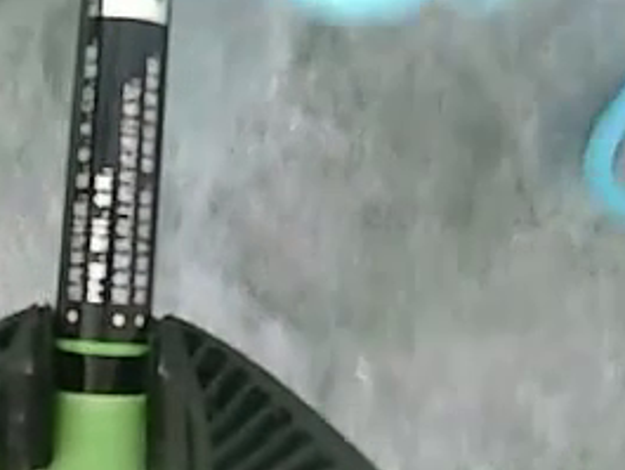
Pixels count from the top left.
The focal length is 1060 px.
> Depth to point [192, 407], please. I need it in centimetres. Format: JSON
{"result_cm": 11.6}
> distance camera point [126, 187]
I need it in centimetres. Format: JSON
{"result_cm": 13.1}
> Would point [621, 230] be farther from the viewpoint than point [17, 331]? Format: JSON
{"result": true}
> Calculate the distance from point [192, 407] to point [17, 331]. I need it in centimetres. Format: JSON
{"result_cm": 2.5}
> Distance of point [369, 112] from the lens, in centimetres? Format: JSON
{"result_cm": 21.6}
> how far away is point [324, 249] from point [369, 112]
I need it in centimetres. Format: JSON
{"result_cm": 3.0}
